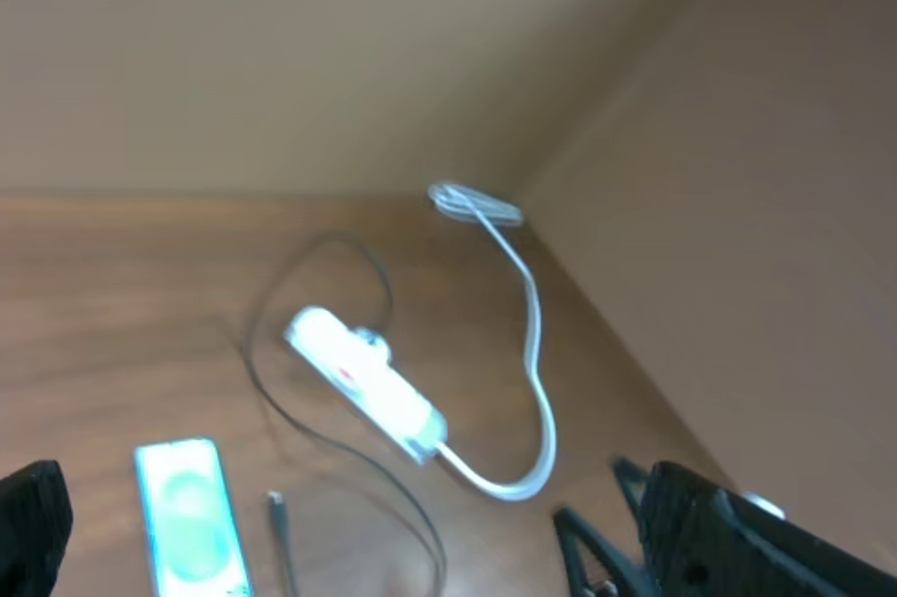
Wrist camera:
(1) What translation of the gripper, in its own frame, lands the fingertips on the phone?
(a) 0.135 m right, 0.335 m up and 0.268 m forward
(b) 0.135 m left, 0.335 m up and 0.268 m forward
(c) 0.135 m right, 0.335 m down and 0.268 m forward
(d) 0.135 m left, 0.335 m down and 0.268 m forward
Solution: (d)
